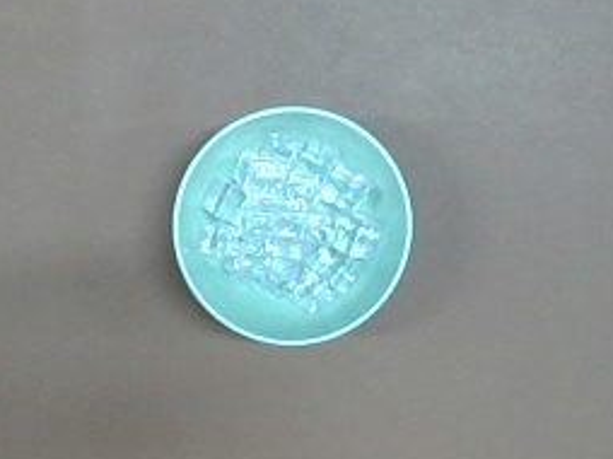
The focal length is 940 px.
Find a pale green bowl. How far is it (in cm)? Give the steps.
Location: (235, 300)
Edge pixels: (174, 225), (411, 225)
Apparent size = 411 - 174 = 237 px
Real size ~ 13.6 cm
Depth = focal length * real size / apparent size = 940 * 13.6 / 237 = 53.9 cm
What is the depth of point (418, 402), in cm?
59.8
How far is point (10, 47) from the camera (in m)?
0.564
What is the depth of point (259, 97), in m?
0.569
